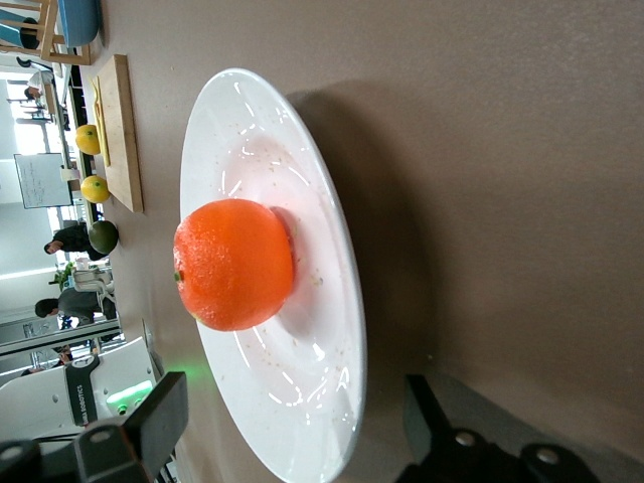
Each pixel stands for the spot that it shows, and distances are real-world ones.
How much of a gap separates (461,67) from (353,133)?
58 mm

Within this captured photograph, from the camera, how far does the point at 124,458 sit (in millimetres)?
96

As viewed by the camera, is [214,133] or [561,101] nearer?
[561,101]

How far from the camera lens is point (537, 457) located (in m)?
0.096

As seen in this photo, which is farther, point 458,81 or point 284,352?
point 284,352

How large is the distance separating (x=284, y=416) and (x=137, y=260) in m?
0.646

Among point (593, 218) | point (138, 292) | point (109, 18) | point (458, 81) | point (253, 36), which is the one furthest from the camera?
point (138, 292)

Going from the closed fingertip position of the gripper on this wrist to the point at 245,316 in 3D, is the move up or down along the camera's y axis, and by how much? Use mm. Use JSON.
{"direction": "up", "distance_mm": 22}

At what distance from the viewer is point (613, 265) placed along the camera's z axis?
0.098 metres

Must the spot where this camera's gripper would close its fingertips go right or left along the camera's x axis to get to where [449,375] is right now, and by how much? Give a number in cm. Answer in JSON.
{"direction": "right", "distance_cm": 5.8}

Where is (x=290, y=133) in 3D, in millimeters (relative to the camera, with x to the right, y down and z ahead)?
(-15, -48, 169)

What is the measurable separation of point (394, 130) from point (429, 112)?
0.058 ft

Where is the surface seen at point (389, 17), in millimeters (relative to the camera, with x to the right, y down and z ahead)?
(25, -86, 147)

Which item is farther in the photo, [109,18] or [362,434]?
[109,18]

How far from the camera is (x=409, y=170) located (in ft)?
0.492

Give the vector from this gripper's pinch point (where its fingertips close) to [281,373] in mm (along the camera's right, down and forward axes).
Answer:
(-17, 23, 83)

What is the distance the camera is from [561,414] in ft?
0.375

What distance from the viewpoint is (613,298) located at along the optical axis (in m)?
0.099

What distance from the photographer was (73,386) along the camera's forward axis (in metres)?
0.689

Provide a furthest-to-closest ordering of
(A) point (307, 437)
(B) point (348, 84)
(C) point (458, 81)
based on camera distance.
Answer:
(A) point (307, 437) > (B) point (348, 84) > (C) point (458, 81)

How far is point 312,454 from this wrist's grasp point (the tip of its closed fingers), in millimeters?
47

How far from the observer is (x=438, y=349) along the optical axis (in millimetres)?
151

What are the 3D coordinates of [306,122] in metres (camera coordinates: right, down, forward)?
(-0.010, -0.063, 0.204)

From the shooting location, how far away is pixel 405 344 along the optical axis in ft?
0.543

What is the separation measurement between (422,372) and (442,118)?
10.0 cm

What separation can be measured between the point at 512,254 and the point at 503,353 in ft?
0.111

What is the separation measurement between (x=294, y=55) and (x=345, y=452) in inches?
7.45
